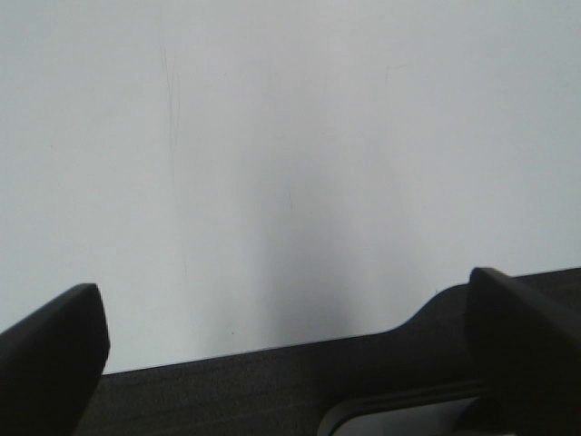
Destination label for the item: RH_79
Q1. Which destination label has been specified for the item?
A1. The specified destination label is RH_79.

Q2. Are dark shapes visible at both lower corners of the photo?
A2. Yes, dark shapes are visible at both lower corners.

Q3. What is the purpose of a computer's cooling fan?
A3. A cooling fan moves air through a computer to carry heat away from its components.

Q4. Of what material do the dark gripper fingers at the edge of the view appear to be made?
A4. Possibly black plastic or rubber

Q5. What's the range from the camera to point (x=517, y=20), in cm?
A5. 37.1

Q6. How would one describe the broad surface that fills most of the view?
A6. A plain, pale, flat surface

